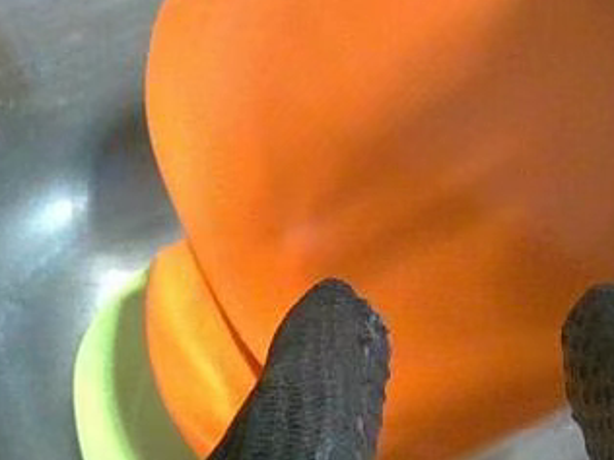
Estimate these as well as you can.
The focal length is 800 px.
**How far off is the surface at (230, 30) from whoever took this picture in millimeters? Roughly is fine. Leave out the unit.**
308

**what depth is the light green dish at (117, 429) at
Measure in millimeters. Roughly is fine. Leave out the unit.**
329

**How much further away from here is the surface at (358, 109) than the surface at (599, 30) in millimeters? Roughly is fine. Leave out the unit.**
64

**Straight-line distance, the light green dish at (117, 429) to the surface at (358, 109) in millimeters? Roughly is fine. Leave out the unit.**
165

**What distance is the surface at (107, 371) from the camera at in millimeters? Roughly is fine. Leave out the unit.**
350

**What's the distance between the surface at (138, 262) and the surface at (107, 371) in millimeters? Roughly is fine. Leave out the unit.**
84

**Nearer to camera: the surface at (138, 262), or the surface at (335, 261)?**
surface at (335, 261)

